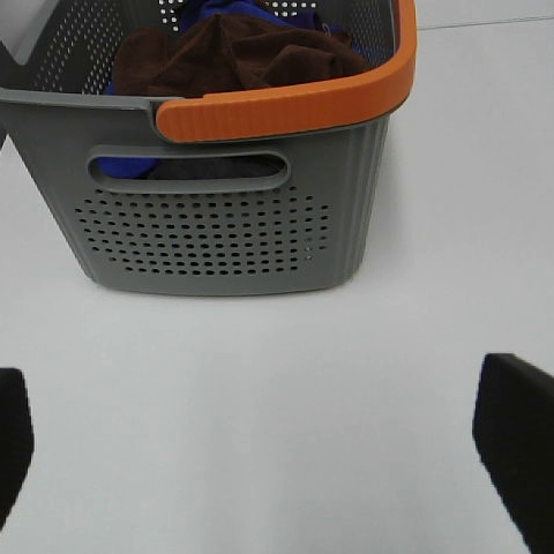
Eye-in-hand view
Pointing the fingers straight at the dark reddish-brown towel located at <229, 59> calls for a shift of 1 centimeter to the left and 5 centimeters up.
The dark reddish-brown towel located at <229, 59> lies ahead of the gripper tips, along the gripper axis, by 40 centimeters.
